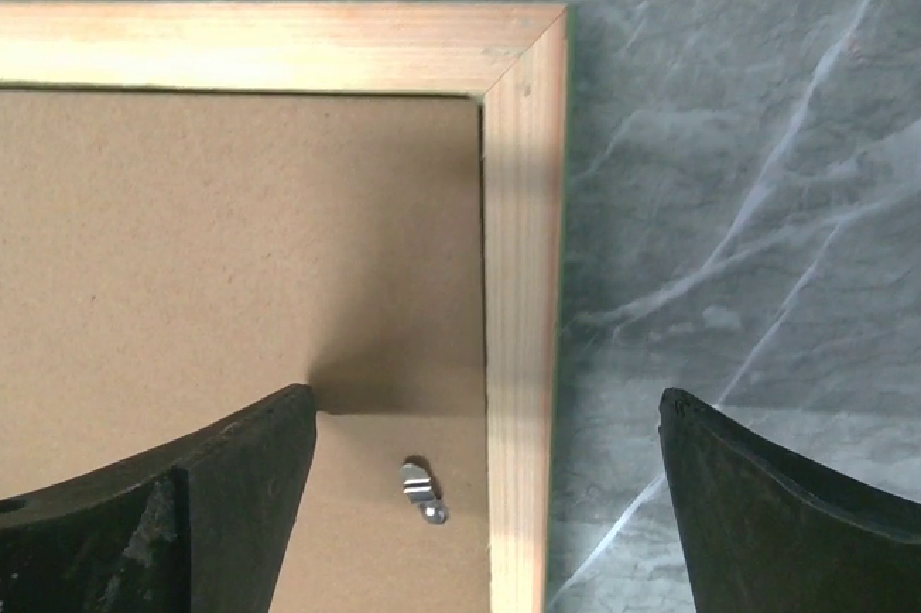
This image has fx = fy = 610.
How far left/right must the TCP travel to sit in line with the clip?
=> 0.7 inches left
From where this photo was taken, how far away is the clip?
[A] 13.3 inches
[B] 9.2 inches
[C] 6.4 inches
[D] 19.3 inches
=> C
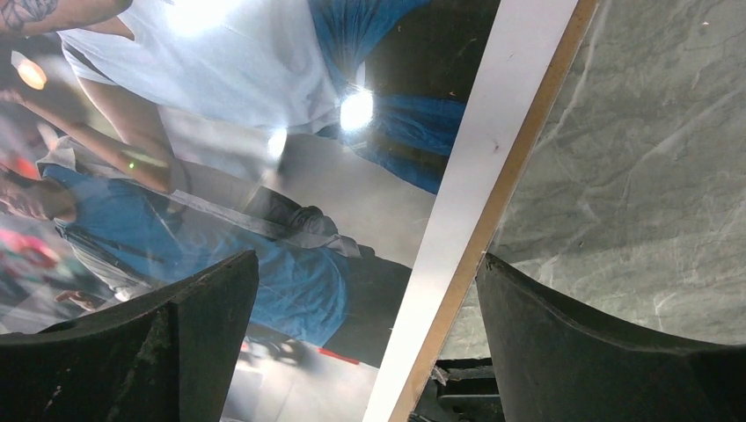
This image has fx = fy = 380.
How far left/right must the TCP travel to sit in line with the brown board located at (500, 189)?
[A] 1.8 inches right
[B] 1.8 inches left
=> A
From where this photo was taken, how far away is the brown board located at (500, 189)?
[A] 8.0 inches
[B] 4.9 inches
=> B
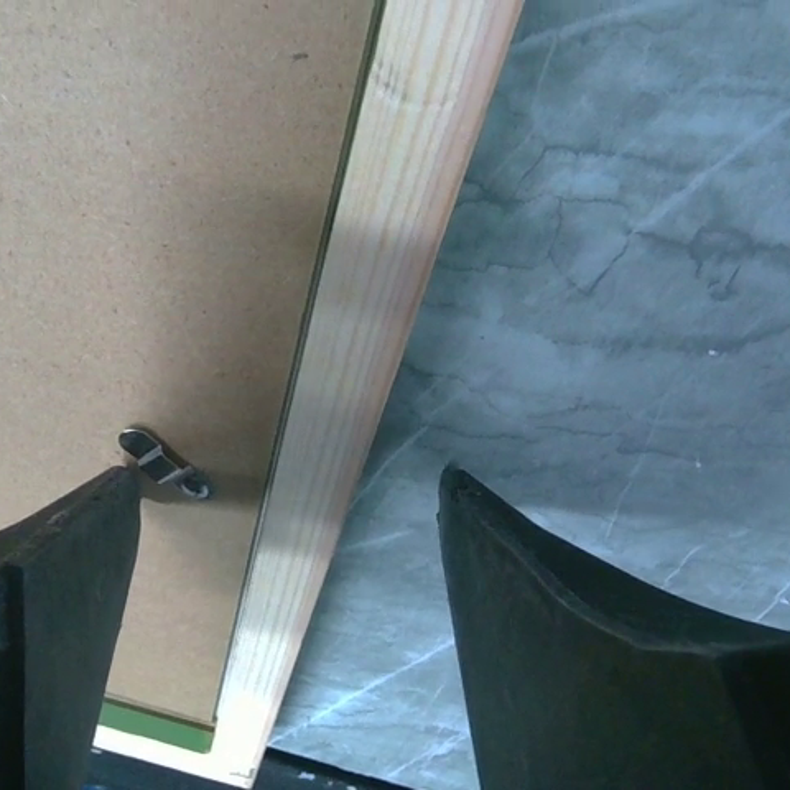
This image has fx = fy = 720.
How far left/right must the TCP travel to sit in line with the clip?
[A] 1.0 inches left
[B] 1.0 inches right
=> A
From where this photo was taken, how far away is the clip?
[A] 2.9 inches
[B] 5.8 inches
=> B
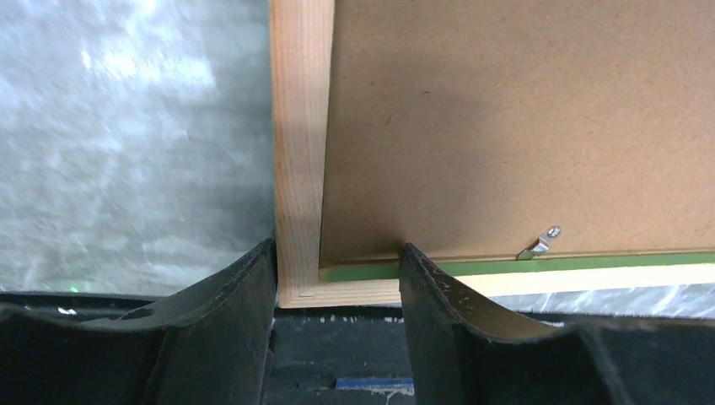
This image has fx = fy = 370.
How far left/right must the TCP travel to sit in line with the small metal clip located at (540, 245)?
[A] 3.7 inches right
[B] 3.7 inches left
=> A
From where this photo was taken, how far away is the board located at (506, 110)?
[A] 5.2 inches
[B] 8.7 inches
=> A
